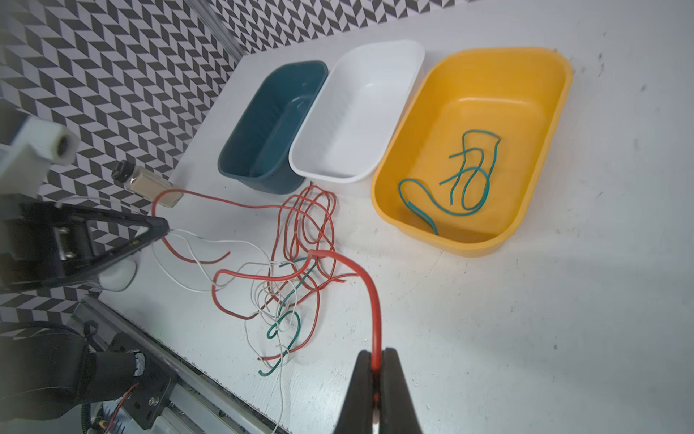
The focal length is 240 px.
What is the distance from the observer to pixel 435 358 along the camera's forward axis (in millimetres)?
249

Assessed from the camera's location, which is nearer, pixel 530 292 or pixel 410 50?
pixel 530 292

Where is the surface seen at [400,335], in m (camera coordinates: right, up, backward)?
(0.037, -0.116, -0.272)

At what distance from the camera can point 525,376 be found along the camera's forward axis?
21.6 cm

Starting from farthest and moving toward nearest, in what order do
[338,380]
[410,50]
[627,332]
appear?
[410,50] > [338,380] > [627,332]

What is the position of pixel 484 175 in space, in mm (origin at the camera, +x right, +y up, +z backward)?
(149, 57, -309)

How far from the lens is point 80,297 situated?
1.775ft

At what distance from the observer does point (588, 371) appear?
20.1cm

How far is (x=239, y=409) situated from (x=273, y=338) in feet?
0.29

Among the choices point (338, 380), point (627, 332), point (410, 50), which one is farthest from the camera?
point (410, 50)

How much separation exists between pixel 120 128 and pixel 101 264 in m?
0.55

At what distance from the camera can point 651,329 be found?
196 millimetres

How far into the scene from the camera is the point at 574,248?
0.800 feet

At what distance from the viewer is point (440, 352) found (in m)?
0.25

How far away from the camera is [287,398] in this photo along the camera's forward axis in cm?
30.2

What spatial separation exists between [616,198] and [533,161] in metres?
0.08

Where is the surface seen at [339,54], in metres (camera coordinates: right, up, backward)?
(-0.064, 0.369, -0.562)

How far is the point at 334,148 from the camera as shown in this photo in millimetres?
439

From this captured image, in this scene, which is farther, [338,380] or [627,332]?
[338,380]

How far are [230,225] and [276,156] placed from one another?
0.16m

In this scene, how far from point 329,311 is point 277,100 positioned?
18.10 inches

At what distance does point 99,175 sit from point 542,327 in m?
0.87

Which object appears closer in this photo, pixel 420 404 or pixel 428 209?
pixel 420 404
